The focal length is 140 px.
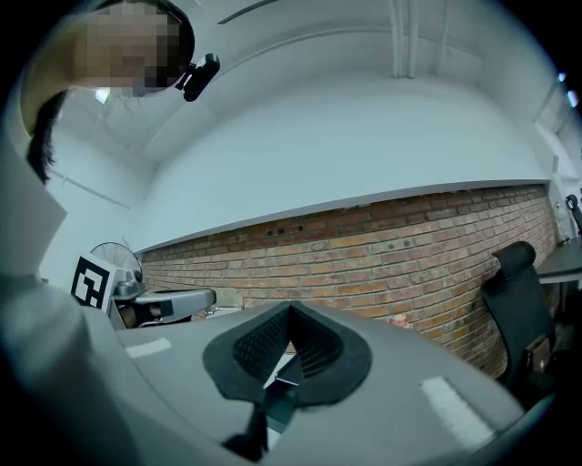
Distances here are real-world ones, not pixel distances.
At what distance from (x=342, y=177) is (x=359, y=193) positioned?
118 millimetres

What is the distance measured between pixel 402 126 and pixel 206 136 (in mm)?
1955

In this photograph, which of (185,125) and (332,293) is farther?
(185,125)

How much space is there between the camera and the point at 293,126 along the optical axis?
85.3 centimetres

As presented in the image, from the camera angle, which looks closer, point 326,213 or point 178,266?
point 326,213

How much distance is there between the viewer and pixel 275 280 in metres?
0.74

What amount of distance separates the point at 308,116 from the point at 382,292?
121.6 centimetres

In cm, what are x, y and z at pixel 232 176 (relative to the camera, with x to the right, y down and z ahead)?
(-41.4, -39.8, 89.5)

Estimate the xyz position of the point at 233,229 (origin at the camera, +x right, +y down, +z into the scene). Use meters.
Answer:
(-0.411, -0.016, 0.941)

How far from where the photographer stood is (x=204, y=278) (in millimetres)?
923

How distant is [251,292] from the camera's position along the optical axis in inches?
30.15

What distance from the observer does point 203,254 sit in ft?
3.24

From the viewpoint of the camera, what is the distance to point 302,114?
2.870ft

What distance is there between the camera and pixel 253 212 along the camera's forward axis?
0.74 meters

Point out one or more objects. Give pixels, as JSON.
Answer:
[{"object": "container", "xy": [281, 405]}]

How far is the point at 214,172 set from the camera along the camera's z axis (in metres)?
1.00

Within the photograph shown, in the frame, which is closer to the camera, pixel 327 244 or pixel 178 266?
pixel 327 244

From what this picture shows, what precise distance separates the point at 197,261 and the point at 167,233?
45.3cm
